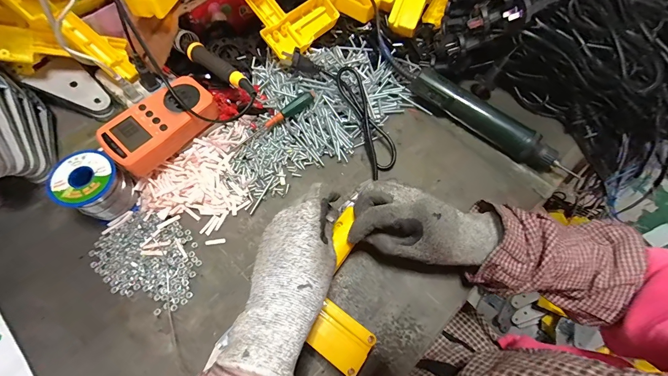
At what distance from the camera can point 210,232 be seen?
1.211ft

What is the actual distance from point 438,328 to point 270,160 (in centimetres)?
28.2

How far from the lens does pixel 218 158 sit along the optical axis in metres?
0.40

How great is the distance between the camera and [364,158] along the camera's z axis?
0.42m

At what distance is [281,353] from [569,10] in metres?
0.48

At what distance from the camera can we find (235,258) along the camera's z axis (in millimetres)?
362

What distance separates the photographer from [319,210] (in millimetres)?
273

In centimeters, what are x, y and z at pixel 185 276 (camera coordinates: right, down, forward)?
(-16.7, 9.9, 34.8)

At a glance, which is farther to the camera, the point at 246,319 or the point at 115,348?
the point at 115,348

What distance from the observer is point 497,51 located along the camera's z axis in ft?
1.53

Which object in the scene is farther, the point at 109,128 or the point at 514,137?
the point at 514,137

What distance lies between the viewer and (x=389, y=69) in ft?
1.54

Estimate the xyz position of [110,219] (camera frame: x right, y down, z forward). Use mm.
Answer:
(-267, 37, 370)

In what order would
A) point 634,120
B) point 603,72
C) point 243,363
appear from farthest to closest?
point 634,120
point 603,72
point 243,363

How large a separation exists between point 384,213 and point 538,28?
309 millimetres

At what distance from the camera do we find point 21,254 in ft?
1.16

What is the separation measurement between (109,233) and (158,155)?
0.11 meters

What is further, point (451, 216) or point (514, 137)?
point (514, 137)

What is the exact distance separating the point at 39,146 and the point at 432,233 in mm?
474

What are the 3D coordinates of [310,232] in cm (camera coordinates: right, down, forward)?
(-2.0, 3.7, 25.8)

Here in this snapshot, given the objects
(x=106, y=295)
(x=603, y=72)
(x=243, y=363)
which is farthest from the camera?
(x=603, y=72)

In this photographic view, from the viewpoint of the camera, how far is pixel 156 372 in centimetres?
31.0

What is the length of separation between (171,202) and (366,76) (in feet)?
1.02
